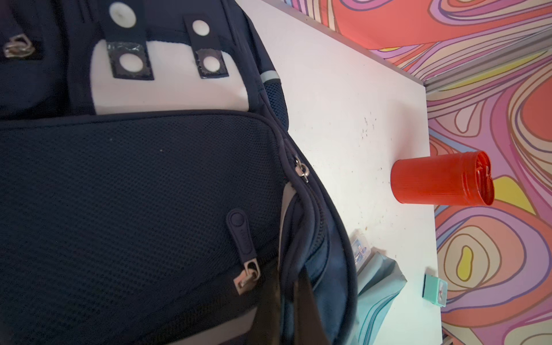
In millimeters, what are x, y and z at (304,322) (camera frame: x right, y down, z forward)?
(9, 47, 63)

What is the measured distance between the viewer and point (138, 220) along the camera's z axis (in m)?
0.10

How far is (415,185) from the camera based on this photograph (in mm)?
430

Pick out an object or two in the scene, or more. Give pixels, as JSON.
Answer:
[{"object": "clear packet", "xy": [360, 250]}]

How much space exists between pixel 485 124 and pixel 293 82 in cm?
57.7

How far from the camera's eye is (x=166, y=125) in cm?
12.2

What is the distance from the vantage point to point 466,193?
35.8 centimetres

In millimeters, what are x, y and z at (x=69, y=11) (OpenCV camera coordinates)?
(-133, -95, 123)

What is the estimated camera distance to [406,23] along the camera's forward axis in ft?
1.41

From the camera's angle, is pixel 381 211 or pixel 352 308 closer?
pixel 352 308

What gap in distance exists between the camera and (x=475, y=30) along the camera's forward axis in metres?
0.45

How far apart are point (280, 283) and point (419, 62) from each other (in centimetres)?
70.6

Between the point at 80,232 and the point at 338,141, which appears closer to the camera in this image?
the point at 80,232

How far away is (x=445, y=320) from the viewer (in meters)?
0.58

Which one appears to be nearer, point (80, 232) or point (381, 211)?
point (80, 232)

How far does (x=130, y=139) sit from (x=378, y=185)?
47.3cm

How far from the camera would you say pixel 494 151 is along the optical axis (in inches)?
20.33

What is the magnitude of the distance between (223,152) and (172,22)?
0.11m
